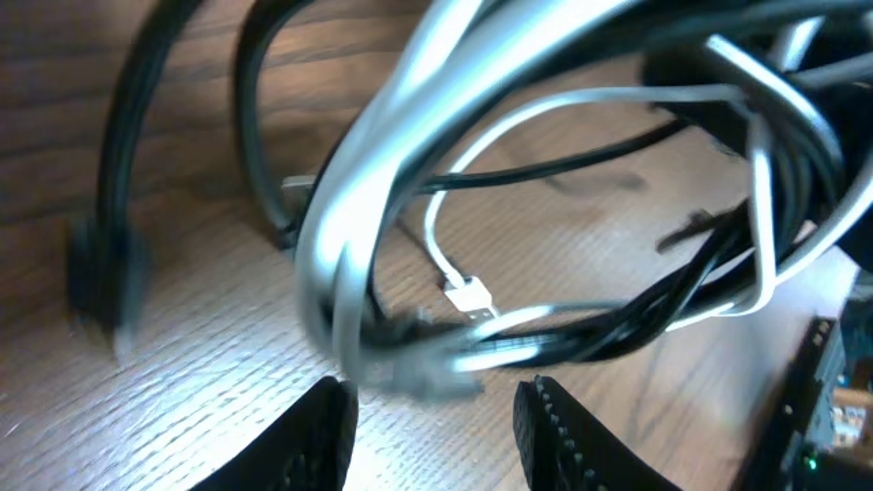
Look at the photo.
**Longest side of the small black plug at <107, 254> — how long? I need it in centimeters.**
around 2.9 centimetres

